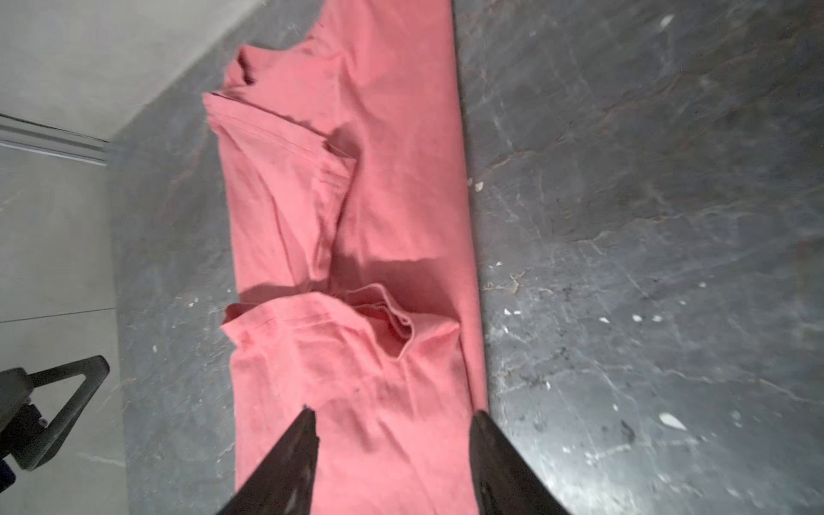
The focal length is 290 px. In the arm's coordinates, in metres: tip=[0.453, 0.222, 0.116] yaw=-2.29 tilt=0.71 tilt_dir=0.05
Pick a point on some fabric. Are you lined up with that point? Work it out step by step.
Fabric: at (353, 324)
Going straight down, the gripper lands at: (471, 349)
Gap right in the picture ≈ -0.077 m
Gap up in the picture ≈ 0.009 m
Picture right, in the arm's axes = (cos(yaw), sin(yaw)) = (cos(-2.29), sin(-2.29)) = (-0.659, -0.752)
Picture up, in the arm's axes = (-sin(yaw), cos(yaw)) = (0.752, -0.659)
Move = gap right * picture right + gap up * picture up = -0.077 * (-0.659, -0.752) + 0.009 * (0.752, -0.659) = (0.058, 0.052) m
Target = tip + move = (0.453, 0.222) + (0.058, 0.052) = (0.511, 0.274) m
Distance to move = sqrt(0.058^2 + 0.052^2) = 0.078 m
Lined up (within 0.02 m)? 0.078 >= 0.02, so no
